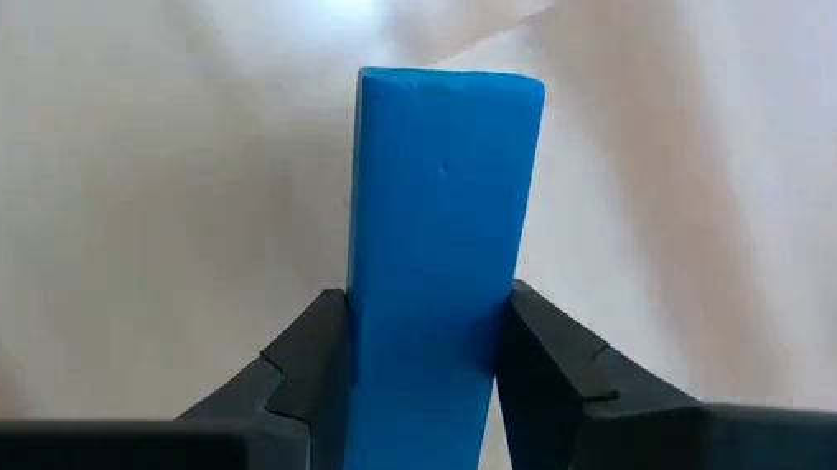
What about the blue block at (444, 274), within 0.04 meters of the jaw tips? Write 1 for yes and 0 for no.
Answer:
1
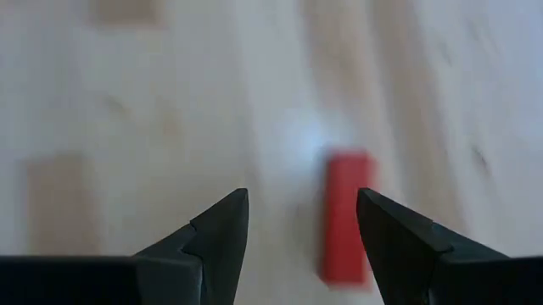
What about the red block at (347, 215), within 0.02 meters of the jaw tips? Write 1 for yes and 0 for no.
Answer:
0
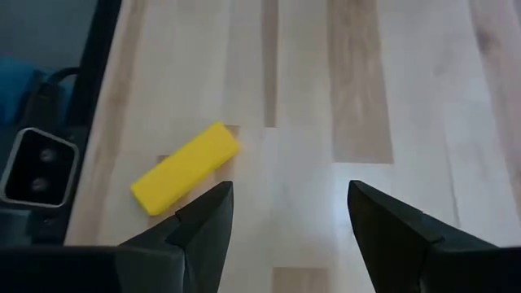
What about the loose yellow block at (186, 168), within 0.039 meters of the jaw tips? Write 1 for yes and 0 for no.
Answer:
0
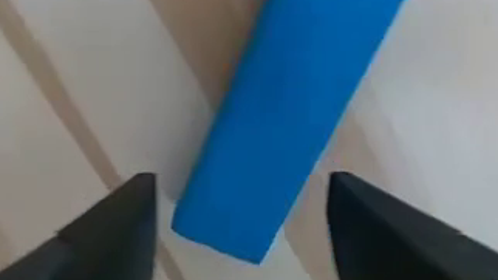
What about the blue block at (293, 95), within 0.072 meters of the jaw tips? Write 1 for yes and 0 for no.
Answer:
1
